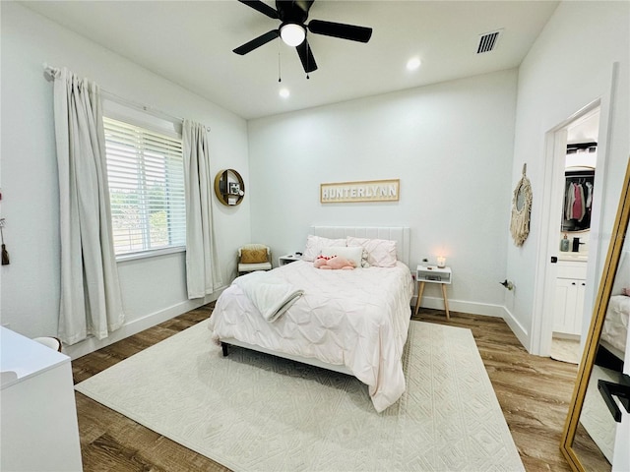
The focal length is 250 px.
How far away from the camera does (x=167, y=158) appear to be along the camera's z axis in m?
3.40

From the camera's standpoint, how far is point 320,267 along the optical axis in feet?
10.8

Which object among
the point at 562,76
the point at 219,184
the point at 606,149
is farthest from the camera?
the point at 219,184

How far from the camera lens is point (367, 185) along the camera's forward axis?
3883 millimetres

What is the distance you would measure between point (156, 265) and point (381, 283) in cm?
279

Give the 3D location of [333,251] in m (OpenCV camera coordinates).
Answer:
(0.25, 0.21, 3.46)

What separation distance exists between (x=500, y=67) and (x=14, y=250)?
5.30 meters

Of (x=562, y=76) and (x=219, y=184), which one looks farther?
(x=219, y=184)

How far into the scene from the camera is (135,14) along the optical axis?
2.23 meters

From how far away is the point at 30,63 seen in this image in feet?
7.09

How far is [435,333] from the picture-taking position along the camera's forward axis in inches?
115

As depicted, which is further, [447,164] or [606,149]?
[447,164]

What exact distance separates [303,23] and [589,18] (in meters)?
2.04

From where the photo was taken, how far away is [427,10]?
7.16 feet

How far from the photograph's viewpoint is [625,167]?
141 centimetres

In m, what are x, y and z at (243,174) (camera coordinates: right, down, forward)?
(-1.30, -1.12, 4.62)

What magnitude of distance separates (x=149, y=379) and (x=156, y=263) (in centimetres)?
154

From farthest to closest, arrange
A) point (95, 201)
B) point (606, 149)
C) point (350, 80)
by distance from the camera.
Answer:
1. point (350, 80)
2. point (95, 201)
3. point (606, 149)

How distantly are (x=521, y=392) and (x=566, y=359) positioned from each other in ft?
2.87

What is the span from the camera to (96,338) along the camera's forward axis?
261 centimetres

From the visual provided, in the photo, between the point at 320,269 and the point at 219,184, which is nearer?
the point at 320,269

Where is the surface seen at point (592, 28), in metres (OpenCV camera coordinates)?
(1.89, -1.42, 1.74)

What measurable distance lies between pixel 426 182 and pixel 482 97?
1212 millimetres
